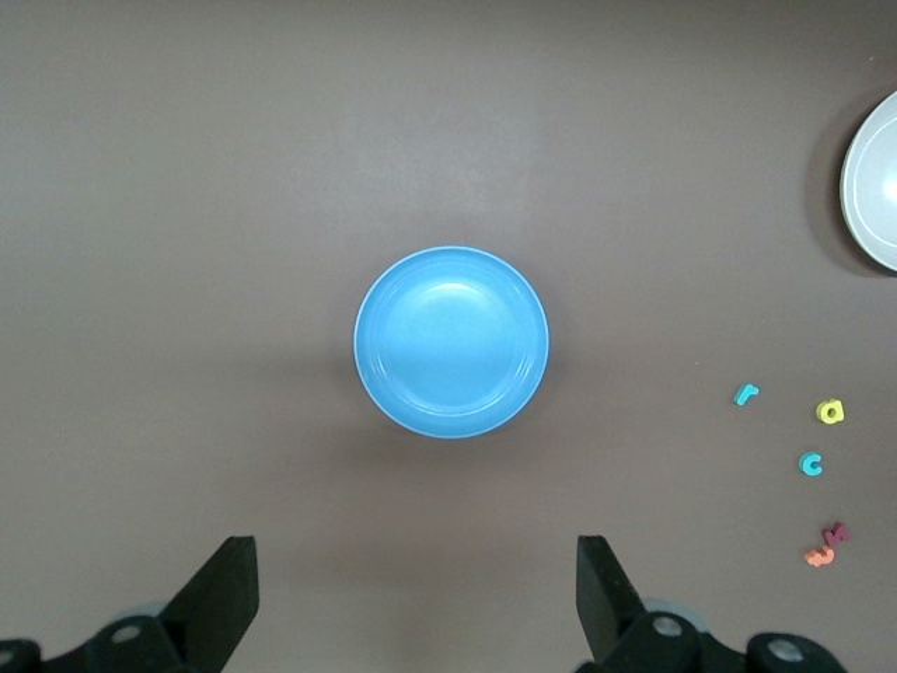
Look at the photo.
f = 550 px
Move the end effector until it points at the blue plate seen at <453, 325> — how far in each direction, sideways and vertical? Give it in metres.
right by 0.010 / up by 0.044
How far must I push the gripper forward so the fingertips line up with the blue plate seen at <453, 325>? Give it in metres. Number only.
0.410
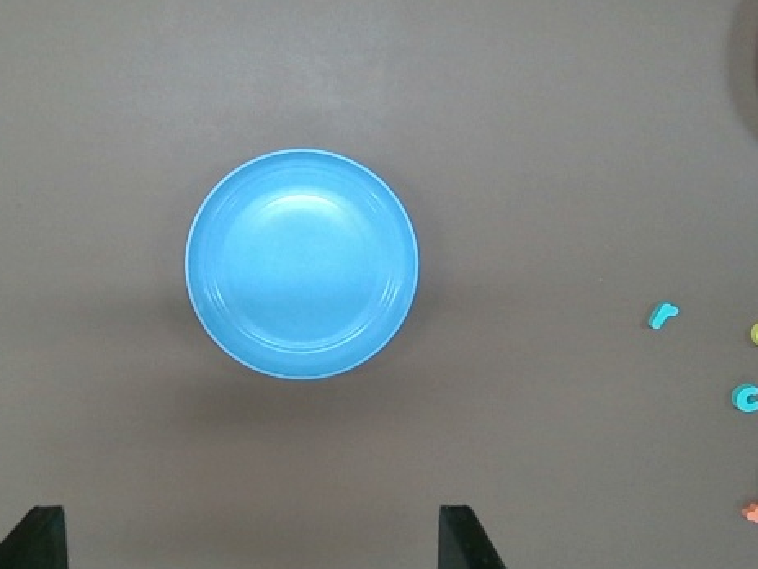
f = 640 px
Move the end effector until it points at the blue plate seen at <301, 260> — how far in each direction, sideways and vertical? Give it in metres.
right by 0.016 / up by 0.045
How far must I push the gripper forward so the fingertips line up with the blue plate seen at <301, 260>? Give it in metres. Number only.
0.397
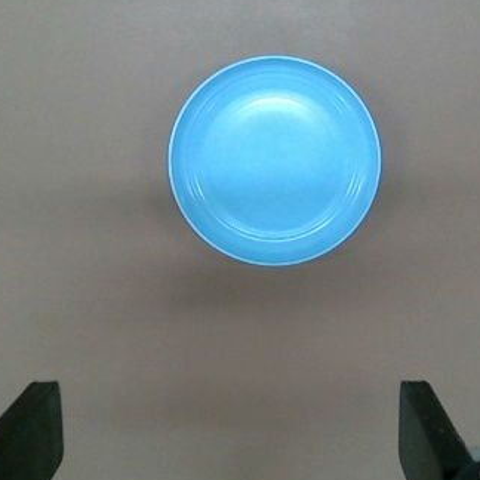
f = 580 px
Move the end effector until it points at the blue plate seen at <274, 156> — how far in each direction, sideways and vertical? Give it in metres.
right by 0.016 / up by 0.048
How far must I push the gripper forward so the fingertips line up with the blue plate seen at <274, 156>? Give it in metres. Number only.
0.395
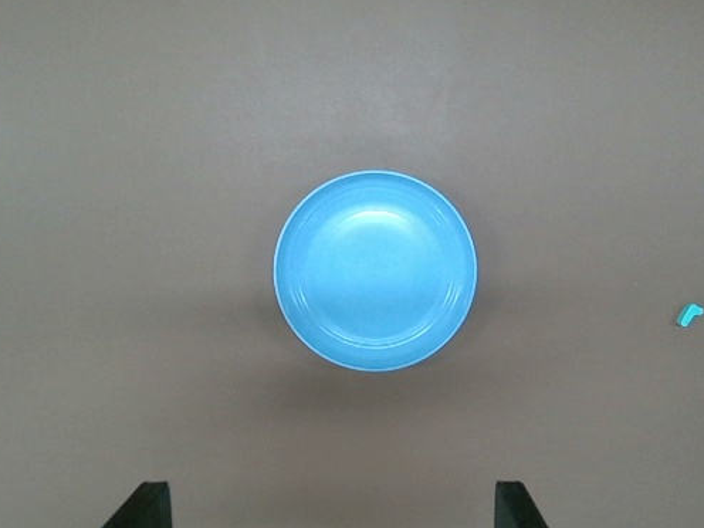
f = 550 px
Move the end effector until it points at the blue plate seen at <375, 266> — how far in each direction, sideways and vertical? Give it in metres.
right by 0.016 / up by 0.047
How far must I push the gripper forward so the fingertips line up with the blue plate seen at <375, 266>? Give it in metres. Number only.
0.395
